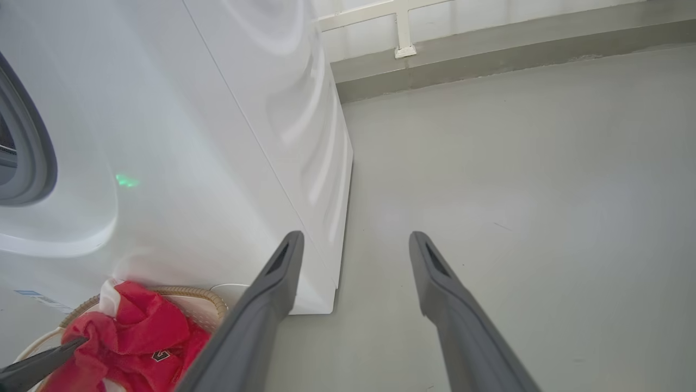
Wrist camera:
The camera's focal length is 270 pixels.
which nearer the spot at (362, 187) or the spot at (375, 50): The spot at (362, 187).
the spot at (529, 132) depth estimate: 60.6 centimeters.
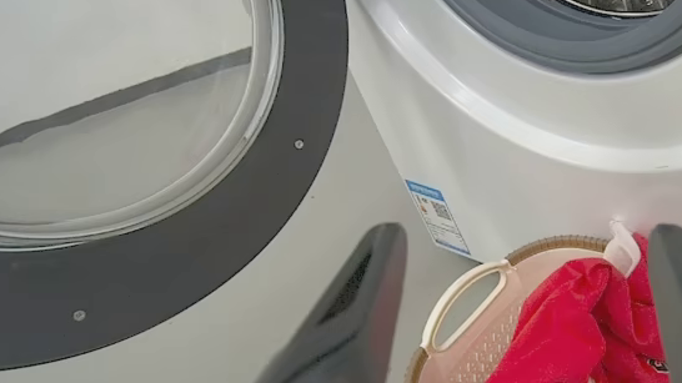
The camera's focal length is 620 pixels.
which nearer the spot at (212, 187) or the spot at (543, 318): The spot at (543, 318).
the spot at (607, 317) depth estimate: 41.7 centimeters.
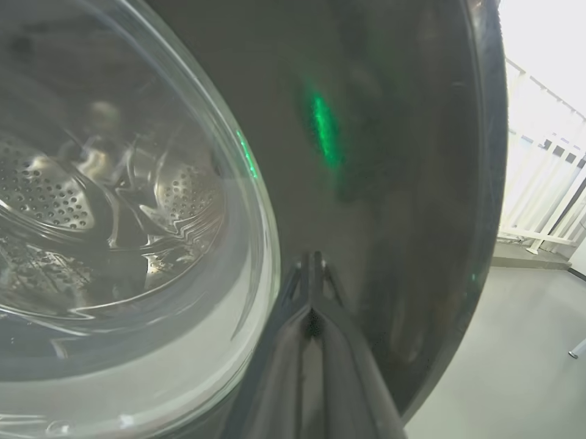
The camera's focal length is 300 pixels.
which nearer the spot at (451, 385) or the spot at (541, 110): The spot at (451, 385).
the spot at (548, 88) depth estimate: 154.7 centimeters.
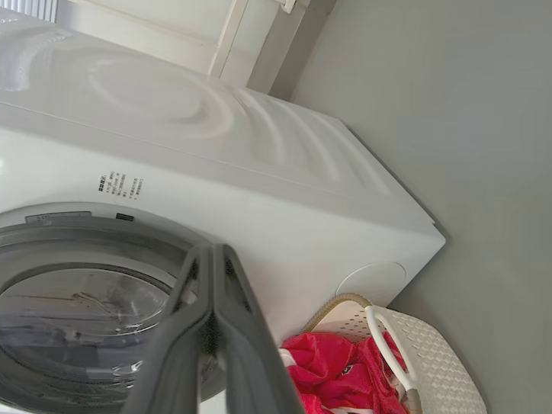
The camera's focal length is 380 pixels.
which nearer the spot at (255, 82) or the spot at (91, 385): The spot at (91, 385).
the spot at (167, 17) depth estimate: 109.3 centimeters.
